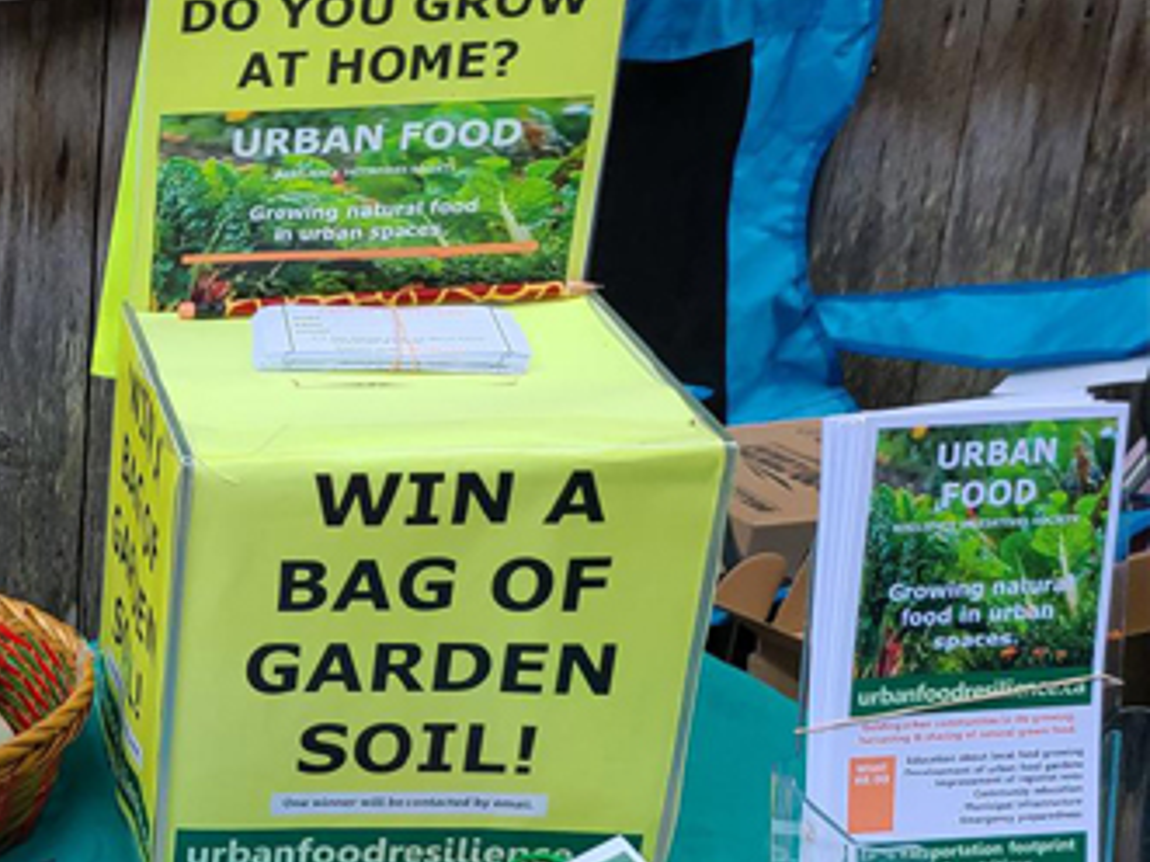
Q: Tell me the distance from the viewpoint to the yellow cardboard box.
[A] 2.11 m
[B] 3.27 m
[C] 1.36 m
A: [C]
